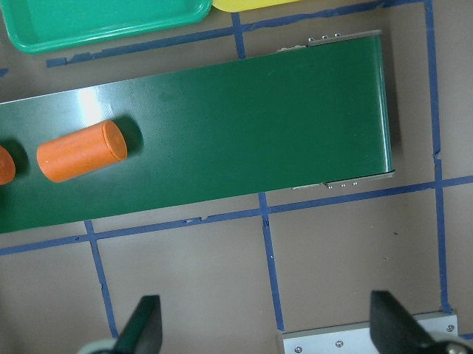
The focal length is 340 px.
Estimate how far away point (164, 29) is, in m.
0.404
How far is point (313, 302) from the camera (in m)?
0.497
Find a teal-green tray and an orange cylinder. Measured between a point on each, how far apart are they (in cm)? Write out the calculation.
Teal-green tray: at (41, 26), depth ≈ 42.9 cm
Orange cylinder: at (69, 156), depth ≈ 36.2 cm
Offset in the image plane ≈ 18.2 cm
Depth offset = 42.9 − 36.2 = 6.7 cm
Distance = √(offset in the image plane² + depth offset²) = √(18.2² + 6.7²) = 19.4 cm
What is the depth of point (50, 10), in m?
0.426
